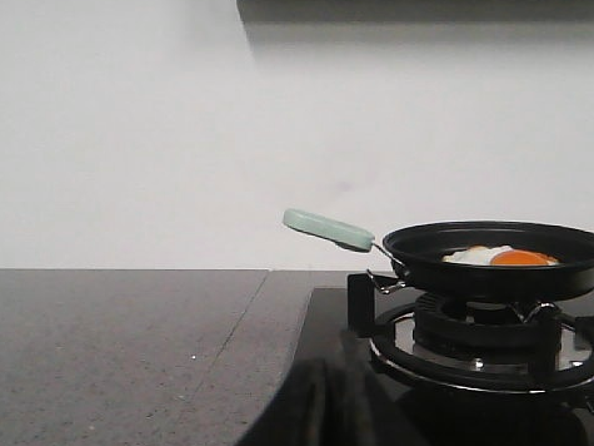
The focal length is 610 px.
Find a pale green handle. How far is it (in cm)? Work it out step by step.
Pixel: (353, 238)
Opposite edges: (283, 215), (371, 244)
Span in pixels = sqrt((371 - 283)**2 + (244 - 215)**2) = 93 px
Real span ~ 6.2 cm
Depth = focal length * real span / span in pixels = 610 * 6.2 / 93 = 40.7 cm
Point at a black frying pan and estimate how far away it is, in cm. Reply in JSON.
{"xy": [419, 238], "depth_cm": 51.5}
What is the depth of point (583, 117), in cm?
70.3
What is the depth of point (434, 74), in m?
0.699
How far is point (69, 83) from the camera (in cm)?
71.5
